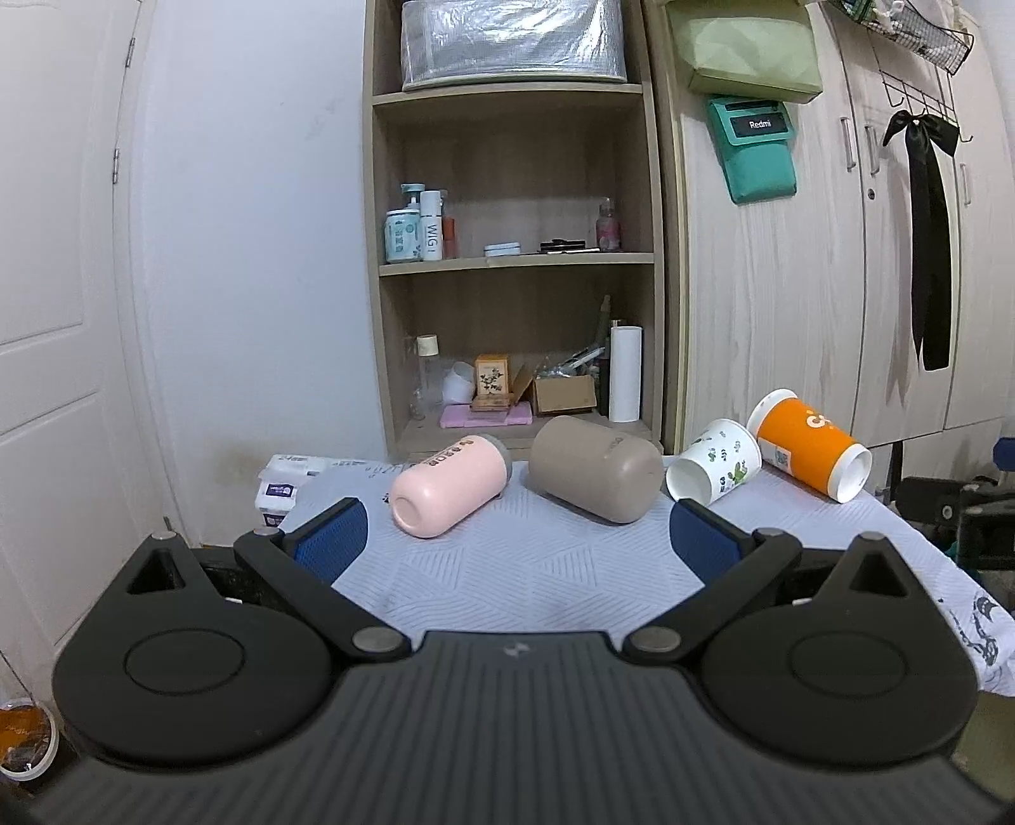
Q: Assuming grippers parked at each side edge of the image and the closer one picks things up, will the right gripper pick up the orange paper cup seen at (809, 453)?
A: yes
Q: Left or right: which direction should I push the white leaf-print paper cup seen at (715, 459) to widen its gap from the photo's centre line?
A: right
